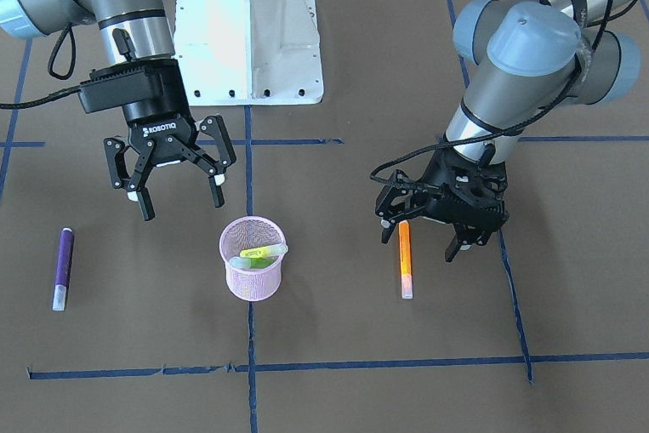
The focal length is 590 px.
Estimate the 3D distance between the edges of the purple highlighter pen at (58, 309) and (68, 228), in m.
0.13
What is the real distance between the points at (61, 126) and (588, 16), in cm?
80.4
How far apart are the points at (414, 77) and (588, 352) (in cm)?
56.5
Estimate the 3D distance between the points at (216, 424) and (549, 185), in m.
0.67
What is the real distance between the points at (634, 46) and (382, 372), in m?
0.49
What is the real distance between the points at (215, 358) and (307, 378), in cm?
13.4
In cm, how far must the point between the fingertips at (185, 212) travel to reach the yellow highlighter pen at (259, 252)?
15.0
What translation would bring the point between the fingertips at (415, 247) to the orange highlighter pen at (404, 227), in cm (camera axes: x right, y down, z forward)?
1.0, -4.4, 13.2
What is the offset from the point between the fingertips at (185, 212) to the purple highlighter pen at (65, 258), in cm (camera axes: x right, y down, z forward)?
-20.9, 4.5, 16.1
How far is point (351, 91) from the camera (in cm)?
105.4
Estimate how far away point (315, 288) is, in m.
0.89
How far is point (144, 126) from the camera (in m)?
0.68
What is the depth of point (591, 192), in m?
0.98
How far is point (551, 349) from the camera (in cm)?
86.8
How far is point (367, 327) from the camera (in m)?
0.87
